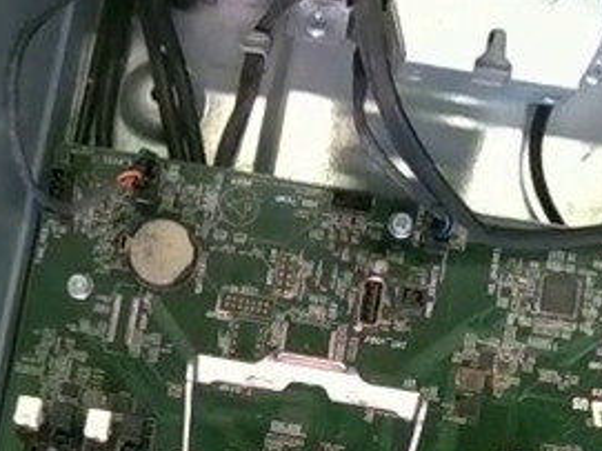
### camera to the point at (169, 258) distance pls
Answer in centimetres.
27

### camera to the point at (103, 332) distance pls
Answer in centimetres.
27

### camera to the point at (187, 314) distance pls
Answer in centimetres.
27

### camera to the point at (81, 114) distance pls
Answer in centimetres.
30

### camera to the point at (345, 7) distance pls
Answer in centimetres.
30

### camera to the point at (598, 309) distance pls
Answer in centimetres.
27

